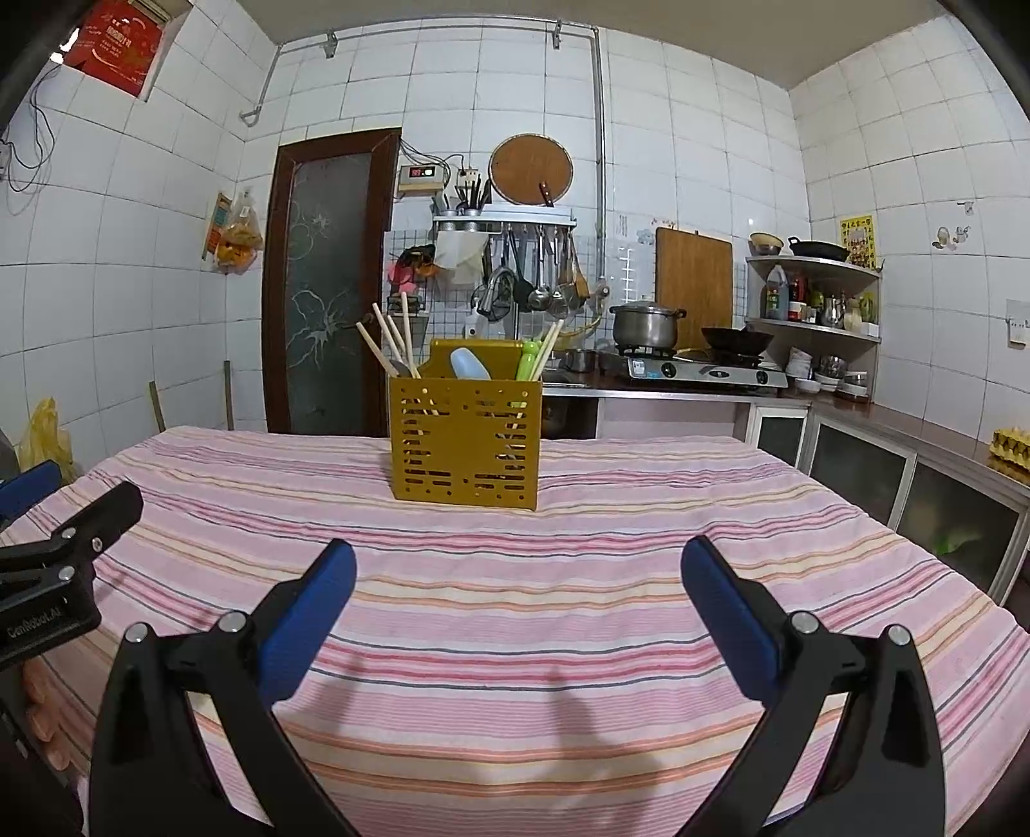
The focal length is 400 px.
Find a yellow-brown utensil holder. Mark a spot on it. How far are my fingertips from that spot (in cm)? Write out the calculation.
Where the fingertips would meet: at (520, 531), depth ~ 12.9 cm
Yellow-brown utensil holder: at (463, 440), depth ~ 38.8 cm
Ahead = object depth - fingertip depth = 38.8 - 12.9 = 25.9 cm
Right of the fingertips ~ -5.4 cm
Down from the fingertips ~ -1.9 cm
Straight-line distance = sqrt(ahead**2 + right**2 + down**2) = sqrt(25.9**2 + (-5.4)**2 + (-1.9)**2) = 26.5 cm
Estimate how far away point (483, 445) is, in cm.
38.8
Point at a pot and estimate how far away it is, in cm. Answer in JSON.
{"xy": [642, 324], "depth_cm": 132.0}
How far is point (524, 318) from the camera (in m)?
1.577
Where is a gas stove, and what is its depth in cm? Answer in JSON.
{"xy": [649, 370], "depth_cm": 124.3}
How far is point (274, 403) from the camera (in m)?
1.689
